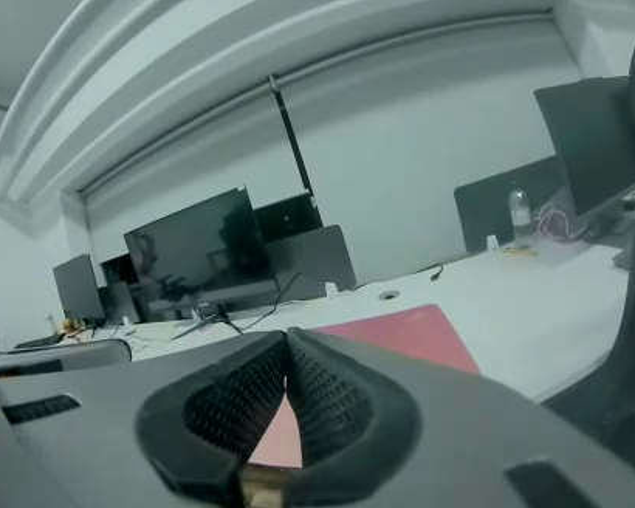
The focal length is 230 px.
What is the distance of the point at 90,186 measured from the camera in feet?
4.63

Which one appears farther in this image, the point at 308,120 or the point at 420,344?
the point at 308,120

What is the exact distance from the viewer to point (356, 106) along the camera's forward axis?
1021 mm

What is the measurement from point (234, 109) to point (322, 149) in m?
0.58

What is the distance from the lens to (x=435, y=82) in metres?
0.94

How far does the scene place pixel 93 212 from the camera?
1491 millimetres

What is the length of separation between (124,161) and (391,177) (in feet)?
5.84

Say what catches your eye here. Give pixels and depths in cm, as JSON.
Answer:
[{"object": "mat", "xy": [405, 335], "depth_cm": 54.4}]

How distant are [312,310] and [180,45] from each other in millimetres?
1369

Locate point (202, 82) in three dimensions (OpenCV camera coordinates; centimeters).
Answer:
(-56.1, -84.6, 89.6)

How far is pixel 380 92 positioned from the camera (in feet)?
3.25

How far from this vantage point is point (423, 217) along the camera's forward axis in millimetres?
1074

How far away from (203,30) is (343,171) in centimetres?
98.1

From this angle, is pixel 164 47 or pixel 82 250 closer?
pixel 164 47

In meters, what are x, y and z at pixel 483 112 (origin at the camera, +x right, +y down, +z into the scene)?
(0.841, -0.647, 0.927)

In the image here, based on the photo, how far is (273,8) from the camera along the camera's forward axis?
0.73 m

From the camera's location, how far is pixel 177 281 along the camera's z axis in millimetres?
860
